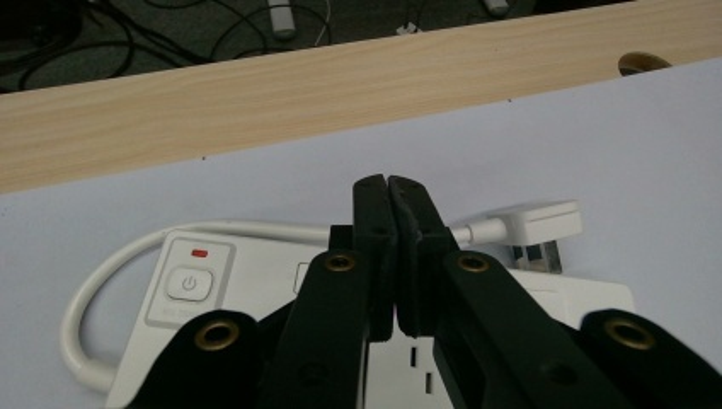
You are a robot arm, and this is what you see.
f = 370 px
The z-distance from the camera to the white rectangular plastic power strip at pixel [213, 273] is 0.156 meters.
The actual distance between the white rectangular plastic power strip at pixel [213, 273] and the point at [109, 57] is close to 1.252 meters.
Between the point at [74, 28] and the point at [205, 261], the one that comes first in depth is the point at [205, 261].
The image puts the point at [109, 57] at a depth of 1.092 meters.
